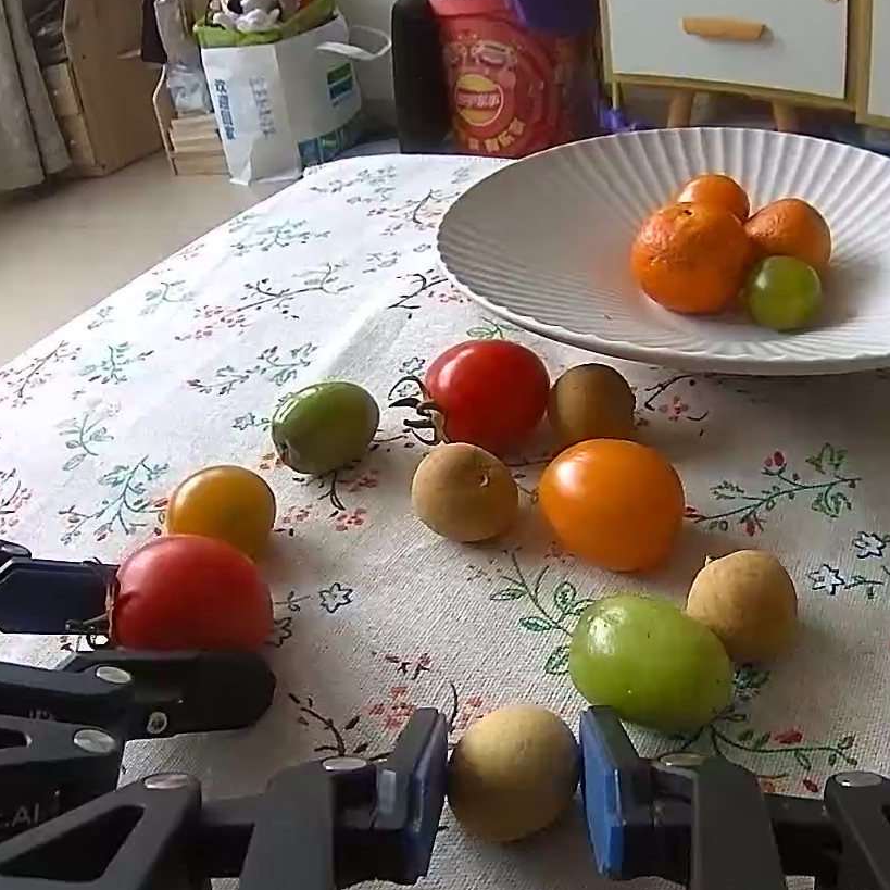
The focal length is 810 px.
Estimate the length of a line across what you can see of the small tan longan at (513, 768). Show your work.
Actual span ≈ 2.7 cm
Edge pixels: (510, 705), (517, 842)
Span in the image = √((517 − 510)² + (842 − 705)²) = 137 px
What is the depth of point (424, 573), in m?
0.213
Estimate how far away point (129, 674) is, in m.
0.147
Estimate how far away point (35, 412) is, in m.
0.303
